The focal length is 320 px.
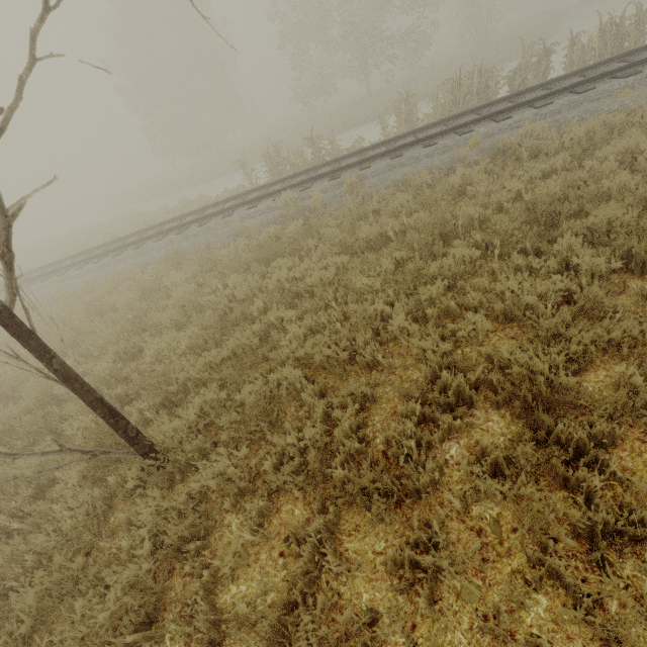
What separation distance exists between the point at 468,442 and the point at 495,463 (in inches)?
14.9

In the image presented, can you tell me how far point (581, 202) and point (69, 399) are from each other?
10.3 metres

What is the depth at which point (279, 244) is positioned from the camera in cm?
769

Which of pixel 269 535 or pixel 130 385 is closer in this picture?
pixel 269 535

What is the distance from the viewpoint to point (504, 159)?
793cm

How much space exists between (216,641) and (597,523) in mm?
3039

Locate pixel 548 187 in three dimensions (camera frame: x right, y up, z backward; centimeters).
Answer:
(372, 225, -535)

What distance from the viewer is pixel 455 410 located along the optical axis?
3.58 meters

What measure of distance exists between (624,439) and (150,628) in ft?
14.9

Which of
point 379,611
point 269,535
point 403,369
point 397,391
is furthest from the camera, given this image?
point 403,369

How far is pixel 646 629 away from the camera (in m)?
2.02

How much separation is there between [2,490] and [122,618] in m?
3.41

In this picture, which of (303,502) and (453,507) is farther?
(303,502)

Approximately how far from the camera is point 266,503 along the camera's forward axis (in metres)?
3.28

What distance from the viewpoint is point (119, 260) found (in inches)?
480

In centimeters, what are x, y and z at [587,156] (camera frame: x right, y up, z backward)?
(562, 356, -688)

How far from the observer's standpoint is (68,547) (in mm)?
3715

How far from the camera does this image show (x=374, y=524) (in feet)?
9.36

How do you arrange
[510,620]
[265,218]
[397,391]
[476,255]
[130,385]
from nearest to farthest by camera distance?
[510,620]
[397,391]
[476,255]
[130,385]
[265,218]

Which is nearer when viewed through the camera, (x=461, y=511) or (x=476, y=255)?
(x=461, y=511)

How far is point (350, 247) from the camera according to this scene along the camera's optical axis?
687 centimetres
